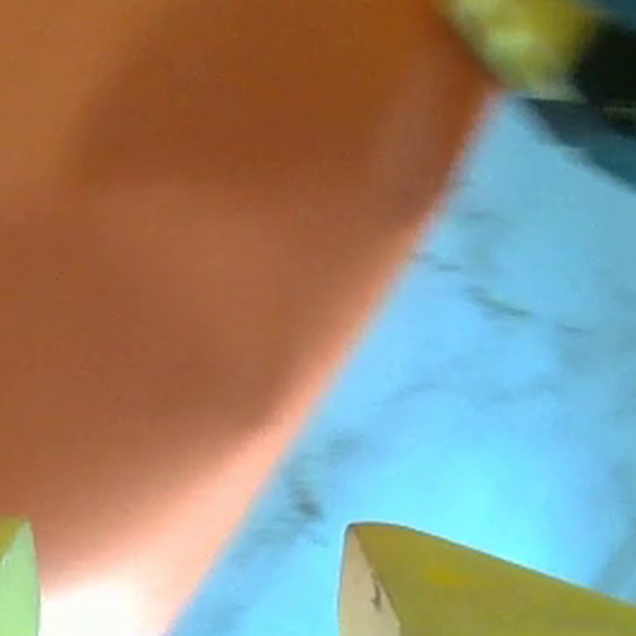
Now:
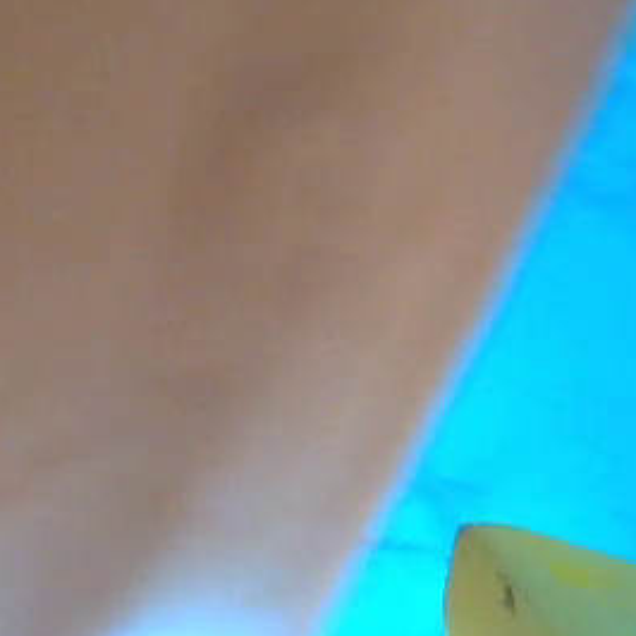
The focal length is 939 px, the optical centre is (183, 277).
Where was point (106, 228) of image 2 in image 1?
out of view
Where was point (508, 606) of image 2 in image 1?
on the gripper
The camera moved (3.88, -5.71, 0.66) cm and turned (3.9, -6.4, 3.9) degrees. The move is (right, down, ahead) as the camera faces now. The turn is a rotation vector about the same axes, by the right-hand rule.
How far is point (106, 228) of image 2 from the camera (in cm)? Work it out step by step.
Same point in image 1: out of view, so can't triangulate
Depth ≈ 17.3 cm
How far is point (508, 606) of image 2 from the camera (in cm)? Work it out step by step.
Same point in image 1: it moves with the camera, so can't triangulate
Depth ≈ 8.0 cm
